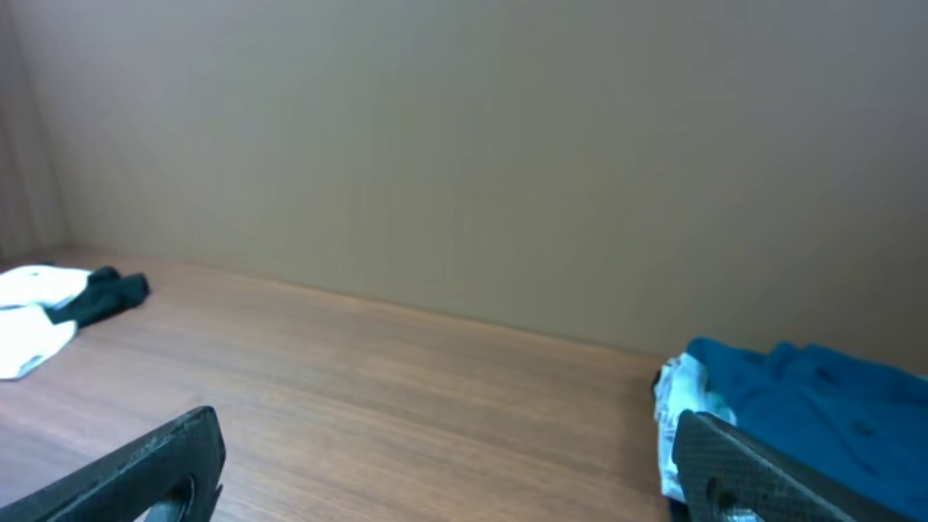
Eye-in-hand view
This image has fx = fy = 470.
Query: Is the white cloth at pixel <682, 389> on the gripper's right or left side? Reply in plain English.
Result: For the white cloth at pixel <682, 389>, it's right.
Query: how far in front of the tool tip is the white cloth at pixel <682, 389>, along the approach
Reply in plain English.
Result: 0.282 m along the approach axis.
